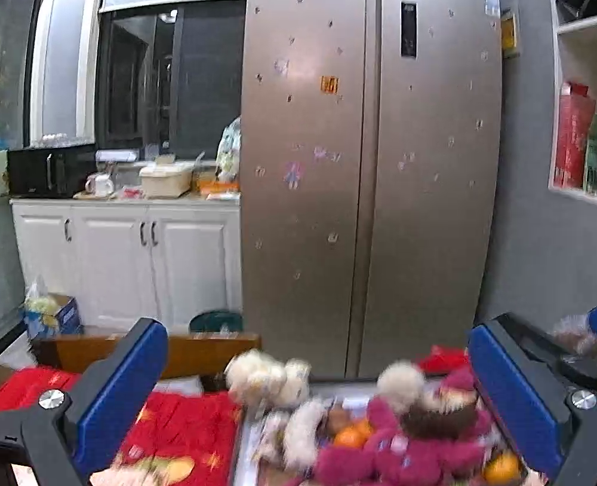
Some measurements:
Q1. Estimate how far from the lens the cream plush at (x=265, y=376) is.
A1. Roughly 39.6 cm from the viewpoint.

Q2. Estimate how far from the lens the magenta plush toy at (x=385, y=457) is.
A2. Roughly 32.0 cm from the viewpoint.

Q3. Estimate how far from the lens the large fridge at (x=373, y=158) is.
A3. Roughly 114.4 cm from the viewpoint.

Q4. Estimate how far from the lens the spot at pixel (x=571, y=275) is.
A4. Roughly 84.9 cm from the viewpoint.

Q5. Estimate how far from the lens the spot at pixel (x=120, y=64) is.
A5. Roughly 182.4 cm from the viewpoint.

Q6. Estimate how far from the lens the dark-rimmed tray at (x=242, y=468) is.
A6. Roughly 34.7 cm from the viewpoint.

